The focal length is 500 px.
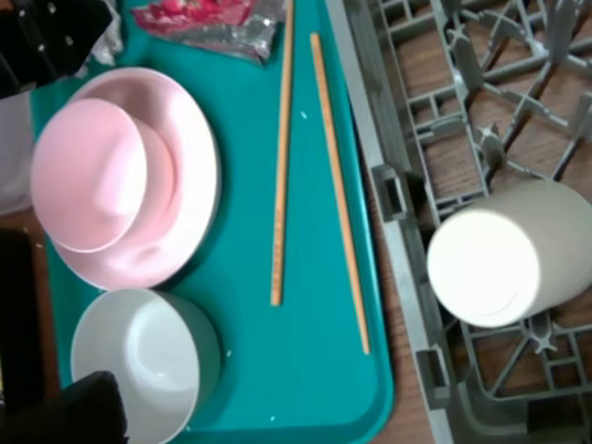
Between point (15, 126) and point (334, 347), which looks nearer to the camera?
point (334, 347)

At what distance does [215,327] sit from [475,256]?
0.249 metres

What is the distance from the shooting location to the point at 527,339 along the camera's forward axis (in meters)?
0.291

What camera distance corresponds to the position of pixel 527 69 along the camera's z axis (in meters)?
0.300

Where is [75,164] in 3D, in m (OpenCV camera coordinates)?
(-0.180, -0.047, 0.430)

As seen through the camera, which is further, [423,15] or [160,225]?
[160,225]

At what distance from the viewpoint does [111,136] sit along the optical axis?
1.337 feet

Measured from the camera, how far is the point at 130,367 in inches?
17.00

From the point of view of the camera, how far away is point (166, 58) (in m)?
0.435

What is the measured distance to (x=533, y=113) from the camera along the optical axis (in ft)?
0.996

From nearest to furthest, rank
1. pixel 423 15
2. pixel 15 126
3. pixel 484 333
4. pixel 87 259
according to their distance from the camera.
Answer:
1. pixel 484 333
2. pixel 423 15
3. pixel 87 259
4. pixel 15 126

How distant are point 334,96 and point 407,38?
0.066 meters

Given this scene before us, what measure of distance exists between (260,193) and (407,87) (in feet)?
0.449

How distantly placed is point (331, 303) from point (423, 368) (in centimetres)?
13.2

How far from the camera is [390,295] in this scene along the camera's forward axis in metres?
0.347

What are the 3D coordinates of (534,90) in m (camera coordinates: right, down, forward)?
(0.148, -0.082, 0.291)

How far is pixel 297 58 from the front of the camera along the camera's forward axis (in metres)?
0.381

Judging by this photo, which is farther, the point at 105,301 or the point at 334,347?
the point at 105,301

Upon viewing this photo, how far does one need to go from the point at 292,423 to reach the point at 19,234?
12.44 inches

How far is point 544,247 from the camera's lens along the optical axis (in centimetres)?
20.8

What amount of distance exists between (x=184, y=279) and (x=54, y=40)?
19.6 centimetres

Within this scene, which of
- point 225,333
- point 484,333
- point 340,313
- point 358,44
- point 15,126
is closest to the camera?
point 358,44

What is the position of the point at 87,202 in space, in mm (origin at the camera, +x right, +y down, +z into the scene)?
(-172, -16, 435)
